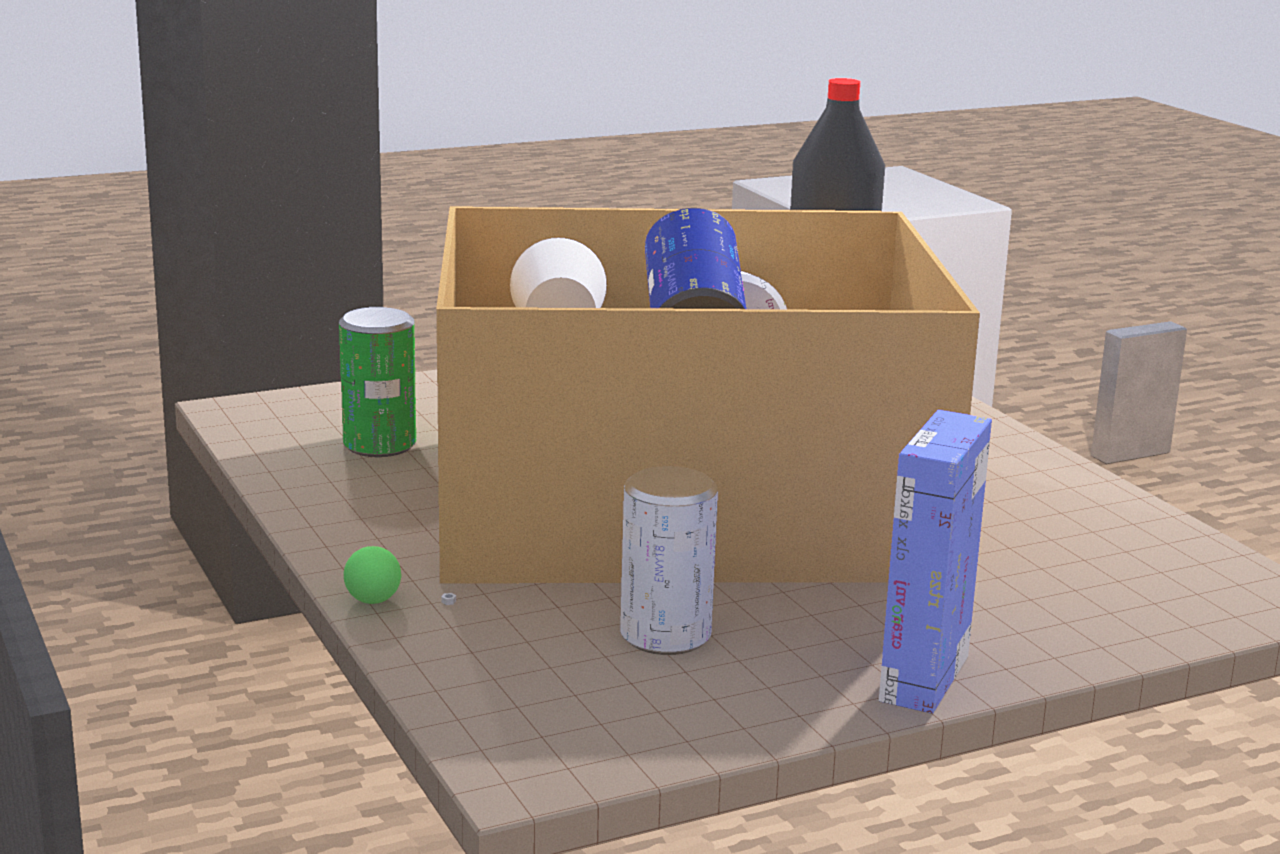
* **depth at the cup at x=558, y=276:** 1.51 meters
* **more remote of the can at x=378, y=381 and point x=325, y=709:** point x=325, y=709
* **point x=603, y=353 depth:** 1.37 meters
* **point x=370, y=382 depth value:** 1.64 meters
* **point x=878, y=454 depth:** 1.42 meters
* **point x=1019, y=269 depth from viewpoint:** 5.11 meters
* **point x=368, y=451 camera distance:** 1.66 meters
